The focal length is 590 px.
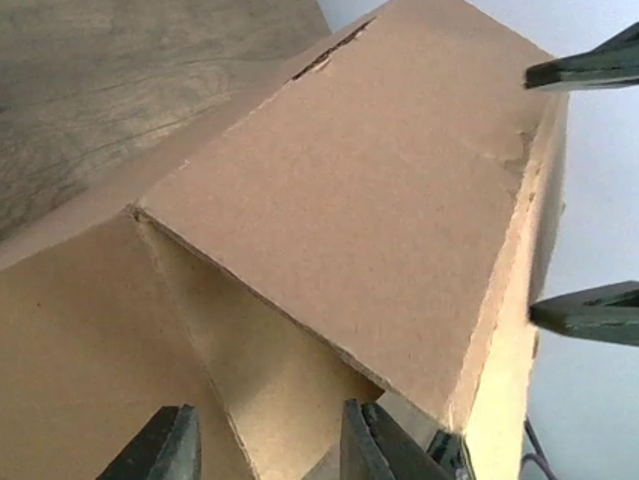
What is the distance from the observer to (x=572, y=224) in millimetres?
711

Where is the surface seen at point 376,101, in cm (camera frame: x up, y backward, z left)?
(3.5, -15.0, -1.4)

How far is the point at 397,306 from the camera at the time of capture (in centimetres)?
10.5

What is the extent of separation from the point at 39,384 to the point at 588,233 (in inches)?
26.93

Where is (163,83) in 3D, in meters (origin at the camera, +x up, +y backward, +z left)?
(0.125, -0.460, 0.126)

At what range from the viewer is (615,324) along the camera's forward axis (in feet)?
0.542

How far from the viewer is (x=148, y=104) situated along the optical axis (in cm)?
44.2

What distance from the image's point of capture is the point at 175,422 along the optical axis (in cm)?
8.2

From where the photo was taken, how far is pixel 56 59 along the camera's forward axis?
387mm

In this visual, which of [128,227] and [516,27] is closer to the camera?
[128,227]

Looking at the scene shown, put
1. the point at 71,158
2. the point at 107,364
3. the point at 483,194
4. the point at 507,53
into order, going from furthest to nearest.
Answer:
1. the point at 71,158
2. the point at 507,53
3. the point at 483,194
4. the point at 107,364

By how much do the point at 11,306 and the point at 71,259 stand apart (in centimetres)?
3.3

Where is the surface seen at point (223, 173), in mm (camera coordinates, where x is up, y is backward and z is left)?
(13, -111, 18)

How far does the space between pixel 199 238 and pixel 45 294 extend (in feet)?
0.150

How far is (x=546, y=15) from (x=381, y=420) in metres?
0.647

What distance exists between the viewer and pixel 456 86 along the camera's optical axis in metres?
0.169

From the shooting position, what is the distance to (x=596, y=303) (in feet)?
0.602

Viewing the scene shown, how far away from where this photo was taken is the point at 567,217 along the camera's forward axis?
2.330 feet

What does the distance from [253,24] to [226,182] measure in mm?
506

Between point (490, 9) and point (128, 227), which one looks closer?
point (128, 227)

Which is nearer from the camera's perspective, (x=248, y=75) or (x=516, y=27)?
(x=248, y=75)

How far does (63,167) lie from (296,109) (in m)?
0.290

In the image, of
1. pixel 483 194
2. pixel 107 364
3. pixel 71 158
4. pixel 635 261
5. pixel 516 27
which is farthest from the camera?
pixel 635 261
